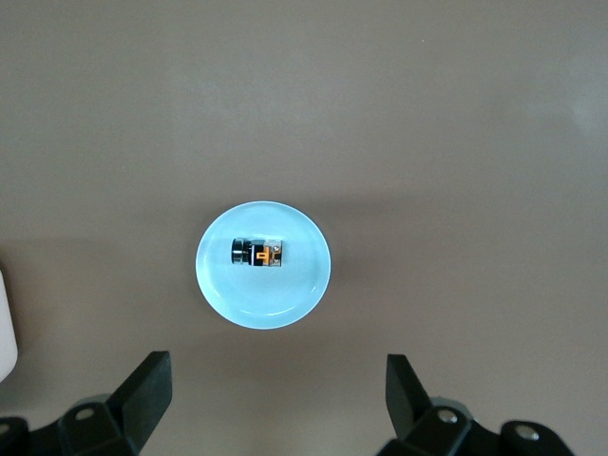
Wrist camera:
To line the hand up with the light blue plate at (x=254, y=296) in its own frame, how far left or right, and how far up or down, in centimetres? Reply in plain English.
Move the gripper 6.1 centimetres left and 7.9 centimetres down.

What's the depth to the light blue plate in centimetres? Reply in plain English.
About 53.0 centimetres from the camera.

